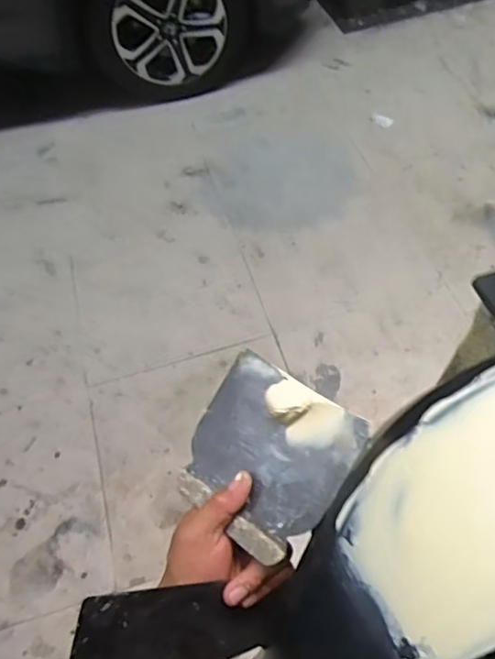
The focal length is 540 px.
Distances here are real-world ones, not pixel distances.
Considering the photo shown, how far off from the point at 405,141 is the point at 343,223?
1.610 ft

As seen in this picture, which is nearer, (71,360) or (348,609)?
(348,609)

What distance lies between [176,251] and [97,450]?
74.0 cm

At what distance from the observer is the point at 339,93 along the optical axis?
7.549ft

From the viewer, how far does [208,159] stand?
2.14 metres

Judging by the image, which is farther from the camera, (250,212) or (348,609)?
(250,212)

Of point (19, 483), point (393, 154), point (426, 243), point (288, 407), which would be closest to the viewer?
point (288, 407)

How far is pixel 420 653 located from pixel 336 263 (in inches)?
66.02

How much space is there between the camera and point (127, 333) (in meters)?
1.71

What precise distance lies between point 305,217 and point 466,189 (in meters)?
0.60

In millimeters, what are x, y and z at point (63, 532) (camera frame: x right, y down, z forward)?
(-485, 537, 1431)

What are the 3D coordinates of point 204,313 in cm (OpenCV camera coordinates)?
(-13.7, -5.3, 174.2)

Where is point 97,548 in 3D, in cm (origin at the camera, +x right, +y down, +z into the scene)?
(-39.5, 57.7, 142.7)

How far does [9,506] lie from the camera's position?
151.2 cm

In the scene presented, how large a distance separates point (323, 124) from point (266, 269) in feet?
2.48

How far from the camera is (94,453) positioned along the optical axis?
5.126 feet

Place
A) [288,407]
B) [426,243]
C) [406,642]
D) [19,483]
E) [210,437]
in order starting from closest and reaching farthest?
[406,642] < [288,407] < [210,437] < [19,483] < [426,243]

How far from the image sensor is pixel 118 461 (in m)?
1.54

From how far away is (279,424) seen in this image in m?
0.38

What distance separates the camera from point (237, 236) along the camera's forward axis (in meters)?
1.95

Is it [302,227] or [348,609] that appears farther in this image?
[302,227]

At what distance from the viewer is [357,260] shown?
6.183ft

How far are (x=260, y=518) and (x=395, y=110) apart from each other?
2.25 m
